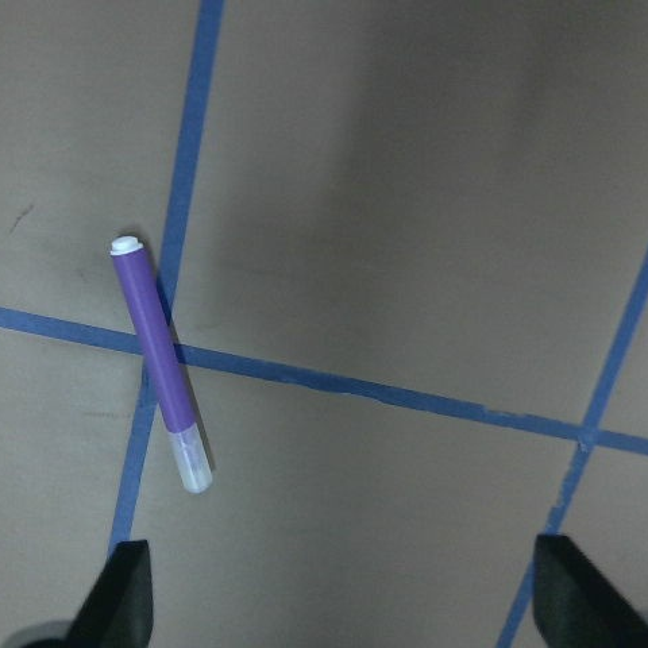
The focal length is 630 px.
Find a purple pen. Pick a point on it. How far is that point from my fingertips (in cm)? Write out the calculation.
Where the fingertips would meet: at (338, 551), depth ≈ 16.0 cm
Purple pen: at (131, 263), depth ≈ 29.0 cm
Forward = object depth - fingertip depth = 29.0 - 16.0 = 13.0 cm
Right of the fingertips ≈ -8.6 cm
Down from the fingertips ≈ -8.6 cm
Distance = sqrt(forward^2 + right^2 + down^2) = sqrt(13.0^2 + (-8.6)^2 + (-8.6)^2) = 17.8 cm
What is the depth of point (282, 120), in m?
0.283
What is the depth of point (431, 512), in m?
0.354
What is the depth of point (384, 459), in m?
0.341
